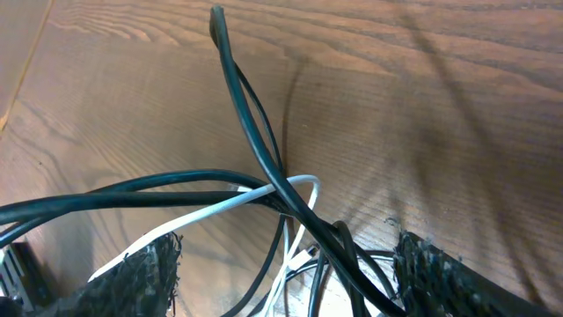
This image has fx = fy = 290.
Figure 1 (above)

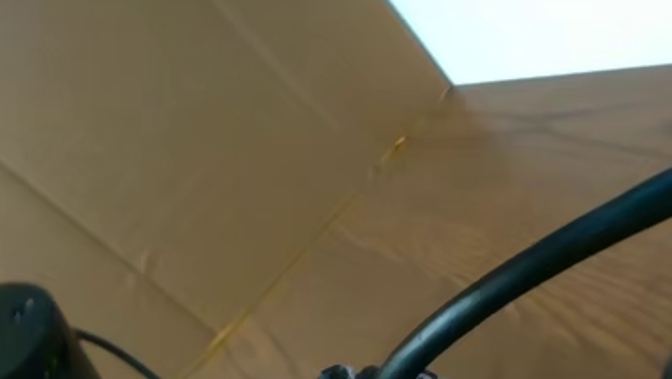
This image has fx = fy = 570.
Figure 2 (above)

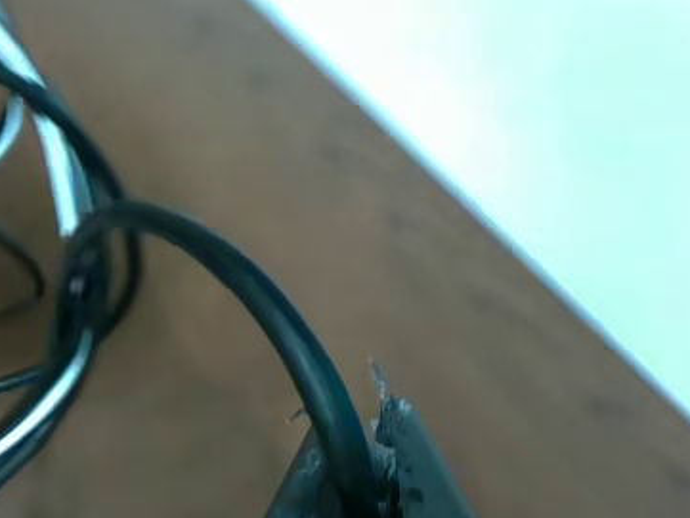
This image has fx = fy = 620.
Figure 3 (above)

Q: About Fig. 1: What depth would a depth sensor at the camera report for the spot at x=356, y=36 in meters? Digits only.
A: 0.225
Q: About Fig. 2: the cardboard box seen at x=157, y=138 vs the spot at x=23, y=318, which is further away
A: cardboard box seen at x=157, y=138
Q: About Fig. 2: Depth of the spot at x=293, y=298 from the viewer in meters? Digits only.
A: 0.875
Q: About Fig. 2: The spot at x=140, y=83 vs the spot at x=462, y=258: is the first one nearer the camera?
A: No.
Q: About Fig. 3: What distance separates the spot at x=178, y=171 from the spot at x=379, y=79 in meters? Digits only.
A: 0.263
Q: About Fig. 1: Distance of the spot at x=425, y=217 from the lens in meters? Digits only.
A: 0.174
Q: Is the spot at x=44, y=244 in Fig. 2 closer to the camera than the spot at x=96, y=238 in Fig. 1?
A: No.
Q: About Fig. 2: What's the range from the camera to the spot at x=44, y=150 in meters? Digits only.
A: 0.822
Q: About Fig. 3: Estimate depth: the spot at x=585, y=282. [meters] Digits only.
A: 0.599
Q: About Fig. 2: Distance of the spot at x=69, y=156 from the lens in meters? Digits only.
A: 0.834
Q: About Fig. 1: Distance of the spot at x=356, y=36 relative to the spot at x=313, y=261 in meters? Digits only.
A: 0.175
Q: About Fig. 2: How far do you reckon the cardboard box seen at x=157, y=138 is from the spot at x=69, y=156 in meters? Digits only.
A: 0.123
